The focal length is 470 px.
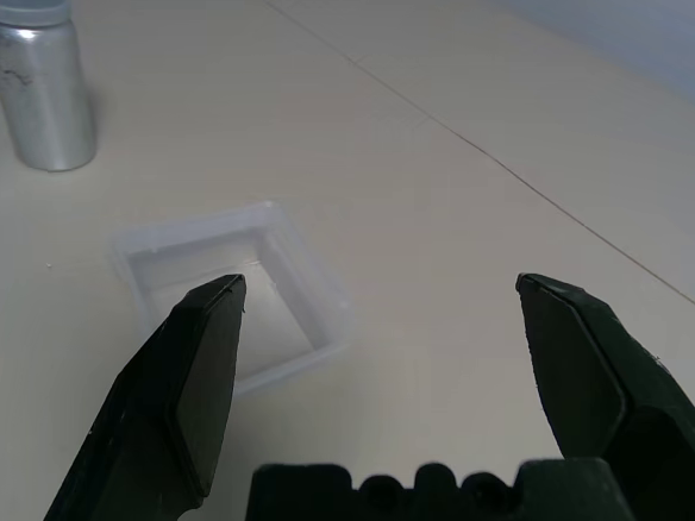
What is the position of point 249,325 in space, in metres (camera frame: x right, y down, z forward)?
(-0.060, 0.040, 0.287)

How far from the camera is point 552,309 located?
0.344 feet

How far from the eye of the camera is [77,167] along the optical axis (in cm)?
35.5

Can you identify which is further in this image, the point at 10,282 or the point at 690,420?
the point at 10,282

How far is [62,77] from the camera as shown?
315 millimetres

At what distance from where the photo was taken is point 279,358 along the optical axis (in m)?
0.275

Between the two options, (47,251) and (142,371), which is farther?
(47,251)

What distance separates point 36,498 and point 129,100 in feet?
1.192

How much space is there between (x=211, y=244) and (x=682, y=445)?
10.86 inches

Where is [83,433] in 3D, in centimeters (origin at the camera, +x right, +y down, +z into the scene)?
(-12.5, 8.2, 21.9)

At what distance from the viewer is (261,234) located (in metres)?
0.321

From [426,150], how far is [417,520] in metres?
0.478

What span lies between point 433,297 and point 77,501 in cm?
30.0

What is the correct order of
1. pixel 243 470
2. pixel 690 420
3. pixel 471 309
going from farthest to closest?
1. pixel 471 309
2. pixel 243 470
3. pixel 690 420

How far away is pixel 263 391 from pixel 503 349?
16.9 centimetres

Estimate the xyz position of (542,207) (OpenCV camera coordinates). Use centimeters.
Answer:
(19.7, -5.4, 47.7)

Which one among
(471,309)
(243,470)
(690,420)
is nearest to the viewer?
(690,420)

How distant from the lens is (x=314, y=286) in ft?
0.993

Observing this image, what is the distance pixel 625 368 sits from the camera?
8.2 cm

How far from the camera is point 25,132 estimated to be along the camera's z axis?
12.90 inches

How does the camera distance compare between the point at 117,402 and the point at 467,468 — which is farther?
the point at 467,468

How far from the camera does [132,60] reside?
0.506 metres

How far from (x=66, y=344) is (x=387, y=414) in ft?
0.591
